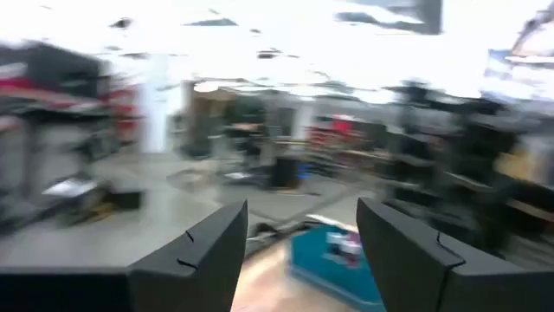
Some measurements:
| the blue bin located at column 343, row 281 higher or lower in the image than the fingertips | lower |
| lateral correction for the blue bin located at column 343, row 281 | right |
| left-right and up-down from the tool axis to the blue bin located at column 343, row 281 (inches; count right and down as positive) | 4, 12 |
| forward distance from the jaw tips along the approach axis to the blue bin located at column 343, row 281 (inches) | 12 |
